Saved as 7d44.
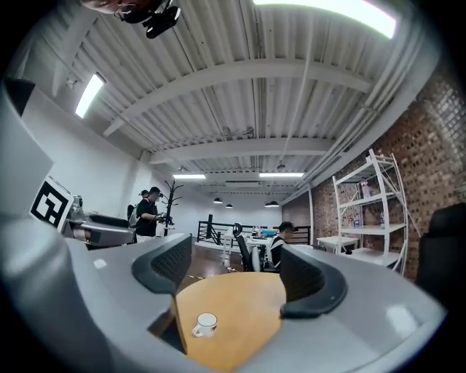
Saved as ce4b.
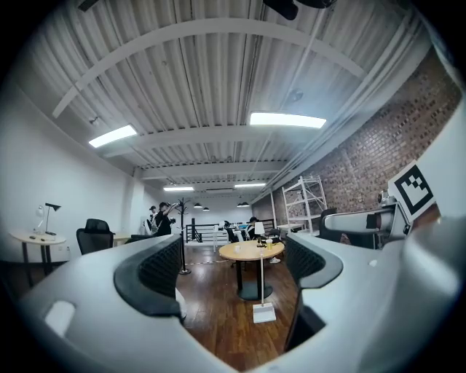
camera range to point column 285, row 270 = 1.70 meters.
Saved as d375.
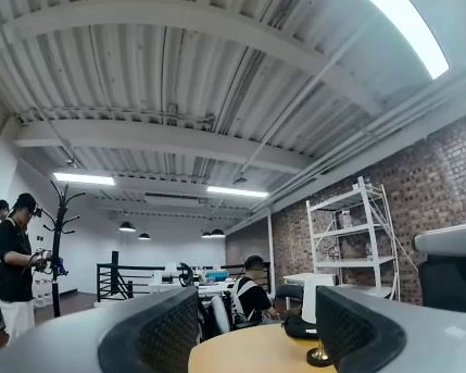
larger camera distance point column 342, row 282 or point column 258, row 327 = Point column 342, row 282.
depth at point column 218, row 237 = 4.86 meters.
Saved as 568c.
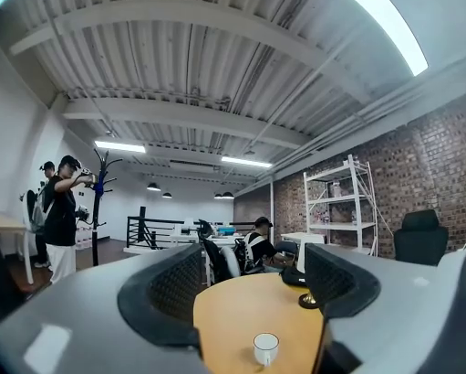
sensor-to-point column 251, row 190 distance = 5.40 meters.
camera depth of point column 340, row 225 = 1.55 meters.
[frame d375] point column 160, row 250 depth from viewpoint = 4.48 meters.
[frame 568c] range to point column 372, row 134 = 1.43 meters.
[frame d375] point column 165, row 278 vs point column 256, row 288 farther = Point column 165, row 278.
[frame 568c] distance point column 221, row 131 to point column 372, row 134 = 2.54 meters.
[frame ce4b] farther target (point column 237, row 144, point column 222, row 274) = Point column 237, row 144.
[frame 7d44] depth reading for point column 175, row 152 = 2.70 meters.
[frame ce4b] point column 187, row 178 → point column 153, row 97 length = 3.48 meters.
